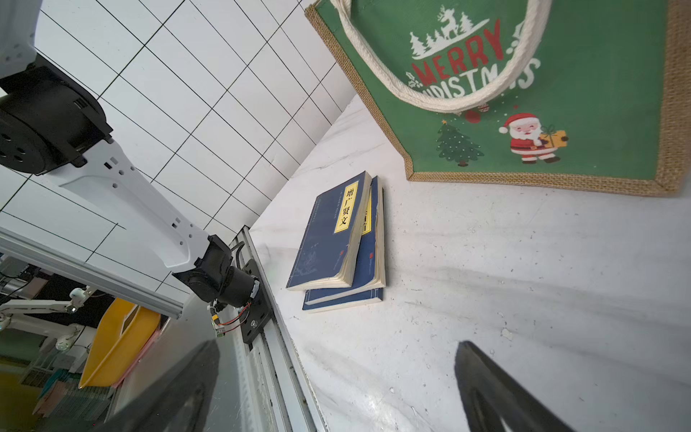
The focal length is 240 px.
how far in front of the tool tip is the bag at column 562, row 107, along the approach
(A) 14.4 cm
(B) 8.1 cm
A

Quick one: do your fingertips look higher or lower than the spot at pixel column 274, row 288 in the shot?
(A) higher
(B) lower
B

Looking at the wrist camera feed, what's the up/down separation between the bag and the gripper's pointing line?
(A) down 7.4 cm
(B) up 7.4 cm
B

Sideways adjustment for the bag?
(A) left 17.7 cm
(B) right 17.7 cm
B

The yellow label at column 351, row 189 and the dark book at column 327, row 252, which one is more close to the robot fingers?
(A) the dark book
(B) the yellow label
A

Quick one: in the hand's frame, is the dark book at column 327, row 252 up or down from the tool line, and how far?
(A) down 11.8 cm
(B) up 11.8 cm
A

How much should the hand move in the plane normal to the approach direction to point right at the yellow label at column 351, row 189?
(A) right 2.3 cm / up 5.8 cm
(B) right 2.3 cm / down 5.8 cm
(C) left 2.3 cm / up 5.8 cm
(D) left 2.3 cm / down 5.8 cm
B

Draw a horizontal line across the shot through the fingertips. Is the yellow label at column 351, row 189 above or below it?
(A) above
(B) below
A

